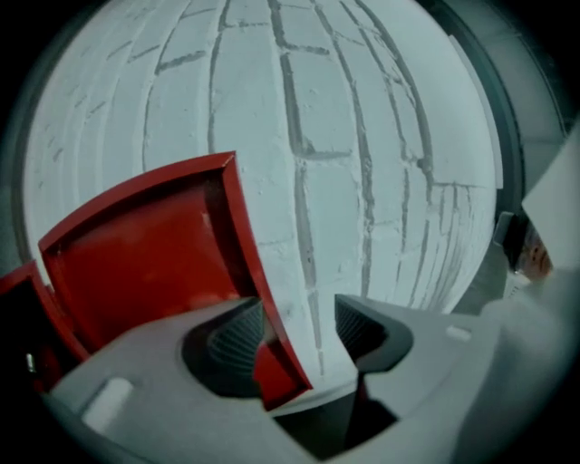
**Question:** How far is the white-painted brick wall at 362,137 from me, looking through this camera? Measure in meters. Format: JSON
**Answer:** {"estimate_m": 0.106}

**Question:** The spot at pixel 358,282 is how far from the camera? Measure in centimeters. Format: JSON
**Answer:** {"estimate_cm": 14.3}

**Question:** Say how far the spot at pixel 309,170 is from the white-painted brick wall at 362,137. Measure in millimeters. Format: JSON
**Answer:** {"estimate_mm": 67}

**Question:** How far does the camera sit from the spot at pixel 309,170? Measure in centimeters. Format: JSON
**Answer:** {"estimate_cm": 10.4}

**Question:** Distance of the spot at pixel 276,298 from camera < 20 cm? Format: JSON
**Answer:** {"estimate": true}

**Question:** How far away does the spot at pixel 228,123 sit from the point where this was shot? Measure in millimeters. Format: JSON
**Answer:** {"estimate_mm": 82}

